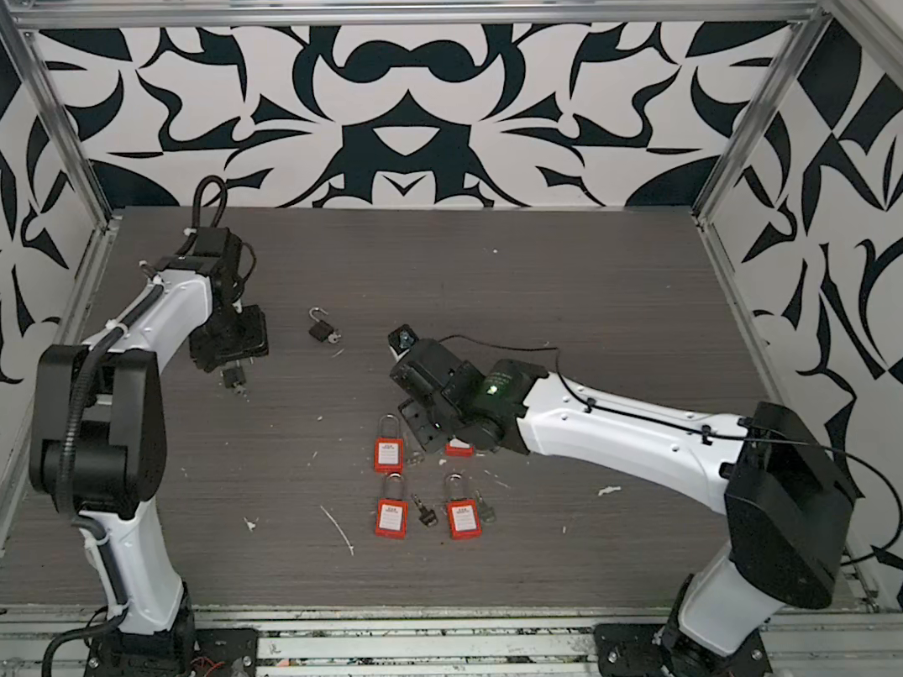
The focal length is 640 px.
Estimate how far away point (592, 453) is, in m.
0.551
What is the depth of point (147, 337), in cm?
56.7
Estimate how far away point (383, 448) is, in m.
0.914
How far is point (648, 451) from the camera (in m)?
0.507
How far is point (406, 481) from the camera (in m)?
0.898
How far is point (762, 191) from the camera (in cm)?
113.0
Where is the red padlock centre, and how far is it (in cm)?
(465, 521), 84.7 cm
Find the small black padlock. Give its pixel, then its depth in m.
(322, 329), 1.065 m
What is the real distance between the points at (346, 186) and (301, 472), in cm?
57.2
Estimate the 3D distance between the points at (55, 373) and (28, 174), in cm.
66.8
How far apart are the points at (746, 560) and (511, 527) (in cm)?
41.5
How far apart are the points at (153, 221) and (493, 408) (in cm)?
89.0
